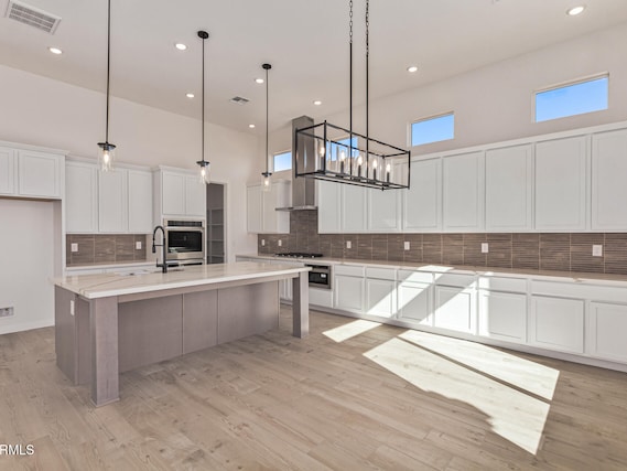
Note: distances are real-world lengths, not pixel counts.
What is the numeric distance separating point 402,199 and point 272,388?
126 inches

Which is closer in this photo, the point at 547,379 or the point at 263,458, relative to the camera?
the point at 263,458

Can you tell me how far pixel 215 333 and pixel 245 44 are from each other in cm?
334

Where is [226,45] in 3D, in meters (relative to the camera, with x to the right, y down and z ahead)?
(-1.01, -2.19, 4.01)

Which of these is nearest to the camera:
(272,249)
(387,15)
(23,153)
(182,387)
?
(182,387)

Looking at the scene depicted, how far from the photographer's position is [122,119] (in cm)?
559

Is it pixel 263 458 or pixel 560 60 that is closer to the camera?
pixel 263 458

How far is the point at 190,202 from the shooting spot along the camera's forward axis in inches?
236

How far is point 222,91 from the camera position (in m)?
5.29

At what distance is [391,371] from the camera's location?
10.8 feet

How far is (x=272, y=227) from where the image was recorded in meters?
6.87

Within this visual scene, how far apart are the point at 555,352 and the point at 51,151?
6395 millimetres

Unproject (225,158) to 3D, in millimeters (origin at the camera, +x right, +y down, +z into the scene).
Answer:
(-1817, -1585, 7111)

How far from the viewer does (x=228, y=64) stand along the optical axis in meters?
4.47

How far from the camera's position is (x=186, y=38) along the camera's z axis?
12.6ft

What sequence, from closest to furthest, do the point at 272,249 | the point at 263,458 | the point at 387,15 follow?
the point at 263,458, the point at 387,15, the point at 272,249

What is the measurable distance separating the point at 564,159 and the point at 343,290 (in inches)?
126

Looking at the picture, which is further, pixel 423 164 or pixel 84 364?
pixel 423 164

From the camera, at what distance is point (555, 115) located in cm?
414

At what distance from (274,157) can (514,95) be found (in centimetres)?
460

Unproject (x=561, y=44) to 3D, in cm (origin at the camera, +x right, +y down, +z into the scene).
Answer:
(286, -220, 405)

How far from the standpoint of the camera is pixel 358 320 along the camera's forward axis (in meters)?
5.13

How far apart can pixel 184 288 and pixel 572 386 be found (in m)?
3.45
